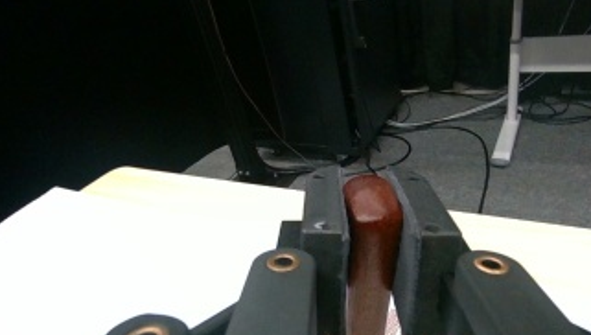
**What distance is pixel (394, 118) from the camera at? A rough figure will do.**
about 2.1 m

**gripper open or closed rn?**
It's closed on an object, with the jaws pressed against both sides of it.

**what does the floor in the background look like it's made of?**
It looks like grey carpet.

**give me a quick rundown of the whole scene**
A dark gripper is holding a glossy reddish-brown object with a rounded end over a pale work surface. Behind it there's a grey floor with loose cables, a large black object and the light-coloured leg of some furniture. The left side of the background is mostly black.

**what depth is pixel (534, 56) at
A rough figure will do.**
about 1.6 m

